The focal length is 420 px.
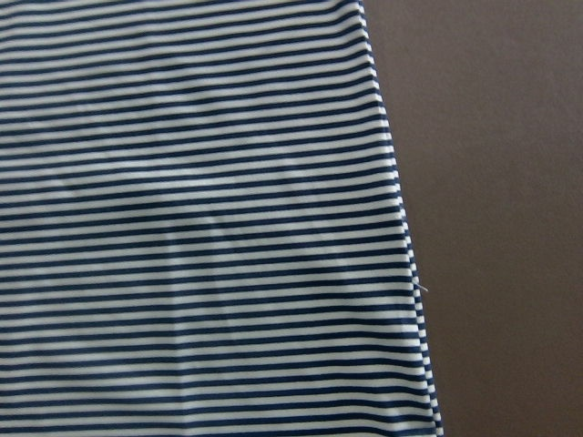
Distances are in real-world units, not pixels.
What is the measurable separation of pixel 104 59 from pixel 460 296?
217 millimetres

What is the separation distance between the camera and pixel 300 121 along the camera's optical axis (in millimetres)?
207

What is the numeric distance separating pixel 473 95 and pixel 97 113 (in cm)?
19.1

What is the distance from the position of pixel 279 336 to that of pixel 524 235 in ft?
0.41

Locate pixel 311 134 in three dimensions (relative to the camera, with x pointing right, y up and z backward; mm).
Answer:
(9, 41, -206)

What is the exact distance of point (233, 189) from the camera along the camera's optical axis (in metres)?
0.21

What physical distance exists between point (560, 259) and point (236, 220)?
6.08 inches

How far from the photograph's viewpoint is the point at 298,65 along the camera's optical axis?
0.21 meters

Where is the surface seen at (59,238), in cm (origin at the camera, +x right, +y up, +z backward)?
(-11.9, -1.1, -21.4)

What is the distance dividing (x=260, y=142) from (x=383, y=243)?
0.254 feet

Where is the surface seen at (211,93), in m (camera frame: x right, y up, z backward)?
(-0.041, 0.063, -0.215)

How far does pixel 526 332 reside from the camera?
19.6 cm

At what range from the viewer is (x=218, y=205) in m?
0.21

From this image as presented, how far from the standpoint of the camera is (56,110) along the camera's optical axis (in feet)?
0.73

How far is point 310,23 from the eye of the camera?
210 millimetres

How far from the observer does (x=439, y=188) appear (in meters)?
0.20

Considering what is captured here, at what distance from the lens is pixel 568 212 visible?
198mm

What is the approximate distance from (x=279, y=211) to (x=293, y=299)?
0.140ft
